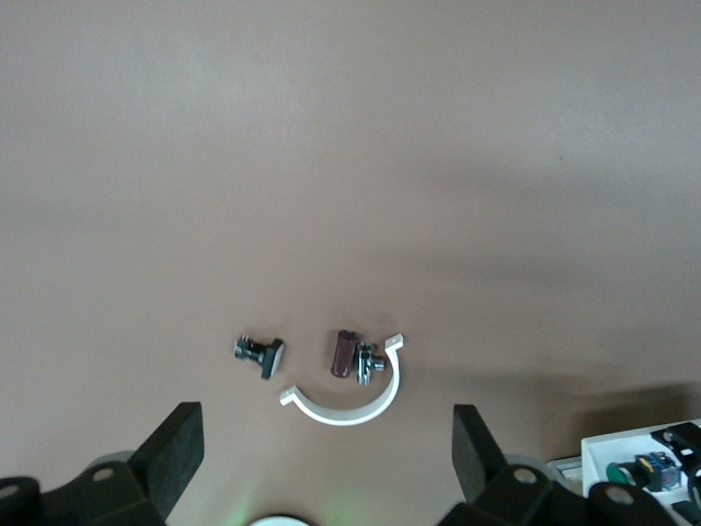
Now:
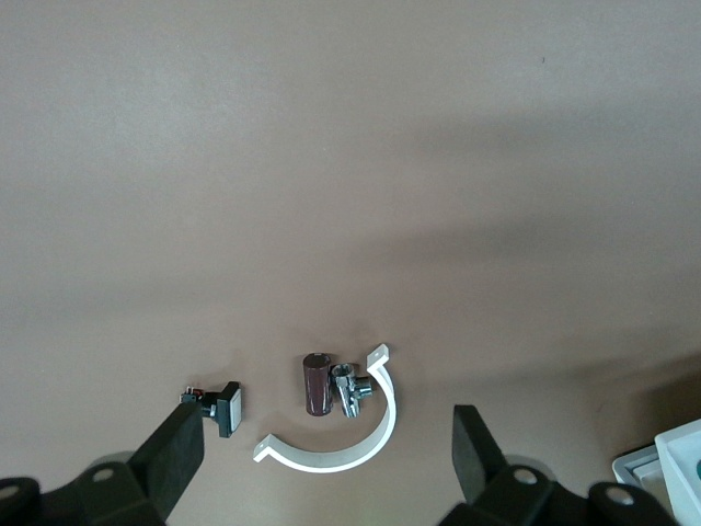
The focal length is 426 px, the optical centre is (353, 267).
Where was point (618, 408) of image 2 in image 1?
[562, 421]
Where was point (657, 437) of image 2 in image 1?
[583, 440]
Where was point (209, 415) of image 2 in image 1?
[257, 361]
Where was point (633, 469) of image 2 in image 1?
[562, 470]
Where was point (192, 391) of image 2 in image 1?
[246, 339]
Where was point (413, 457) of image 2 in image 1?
[399, 427]
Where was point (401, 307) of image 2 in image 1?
[420, 309]
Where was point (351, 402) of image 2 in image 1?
[365, 373]
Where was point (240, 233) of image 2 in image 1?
[316, 229]
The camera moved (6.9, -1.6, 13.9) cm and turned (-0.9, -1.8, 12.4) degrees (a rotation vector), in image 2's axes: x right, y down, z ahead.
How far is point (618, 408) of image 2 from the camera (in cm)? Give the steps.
Same point in image 1: (562, 421)
Lens distortion: small
Corrected for the turn = (562, 421) rotated by (0.9, 1.8, -12.4) degrees = (606, 366)
Parallax in y = 366 − 408 = -42 px
Pixels from centre = 366 − 267 = 99 px
Depth = (focal length × move down − pixels from centre × move ahead) ÷ parallax = (426 × (-1.6) − 99 × 13.9) ÷ (-42) = (-681.6 − 1376.1) ÷ (-42) = -2057.7 ÷ (-42) = 49.0 cm
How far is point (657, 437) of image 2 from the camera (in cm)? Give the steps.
Same point in image 1: (583, 440)
Lens distortion: small
Corrected for the turn = (583, 440) rotated by (0.9, 1.8, -12.4) degrees = (631, 380)
Parallax in y = 380 − 437 = -57 px
Pixels from centre = 380 − 267 = 113 px
Depth = (focal length × move down − pixels from centre × move ahead) ÷ parallax = (426 × (-1.6) − 113 × 13.9) ÷ (-57) = (-681.6 − 1570.7) ÷ (-57) = -2252.3 ÷ (-57) = 39.5 cm
